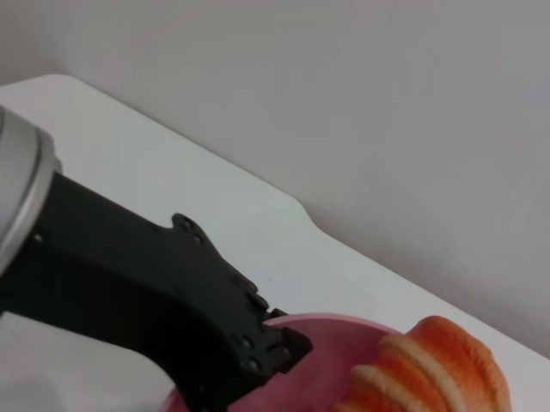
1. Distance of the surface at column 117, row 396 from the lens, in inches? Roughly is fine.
12 in
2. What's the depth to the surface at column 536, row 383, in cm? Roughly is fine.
37 cm
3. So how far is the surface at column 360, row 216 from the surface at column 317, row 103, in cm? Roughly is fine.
11 cm
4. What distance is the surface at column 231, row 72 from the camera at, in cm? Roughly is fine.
48 cm
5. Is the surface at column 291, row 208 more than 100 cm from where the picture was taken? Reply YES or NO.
NO
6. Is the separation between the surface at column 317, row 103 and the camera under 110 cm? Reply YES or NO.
YES
